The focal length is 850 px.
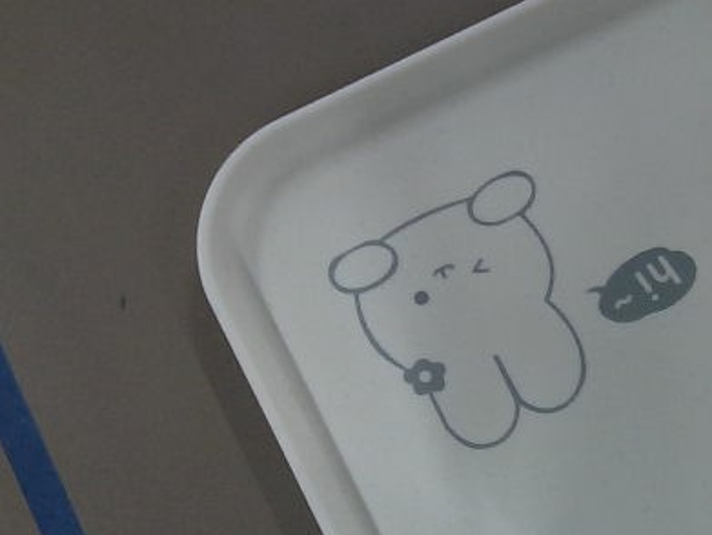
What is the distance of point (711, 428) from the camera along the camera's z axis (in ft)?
0.70

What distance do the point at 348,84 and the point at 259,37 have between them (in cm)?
2.8

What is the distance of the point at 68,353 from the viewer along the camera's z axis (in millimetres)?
225

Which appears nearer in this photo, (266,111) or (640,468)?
(640,468)

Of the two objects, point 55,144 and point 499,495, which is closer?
point 499,495

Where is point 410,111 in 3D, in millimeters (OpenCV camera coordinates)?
(15, -41, 230)

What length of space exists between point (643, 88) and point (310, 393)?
4.80 inches

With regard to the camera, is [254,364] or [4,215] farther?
[4,215]

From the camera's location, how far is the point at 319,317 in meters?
0.22

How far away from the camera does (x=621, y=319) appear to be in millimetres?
220

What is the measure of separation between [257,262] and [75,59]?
75 mm

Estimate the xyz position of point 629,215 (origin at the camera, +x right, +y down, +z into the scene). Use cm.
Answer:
(7.3, -1.4, 22.4)

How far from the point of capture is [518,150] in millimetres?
228

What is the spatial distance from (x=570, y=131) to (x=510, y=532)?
108mm

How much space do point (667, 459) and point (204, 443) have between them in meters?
0.12

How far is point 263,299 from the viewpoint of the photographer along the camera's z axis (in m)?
0.22

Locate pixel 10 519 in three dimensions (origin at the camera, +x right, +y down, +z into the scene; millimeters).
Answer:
(-88, 65, 218)

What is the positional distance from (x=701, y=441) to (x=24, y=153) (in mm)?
195

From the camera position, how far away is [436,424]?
0.22 metres

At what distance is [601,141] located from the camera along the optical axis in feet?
0.75

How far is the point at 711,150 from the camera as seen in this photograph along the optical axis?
0.743ft
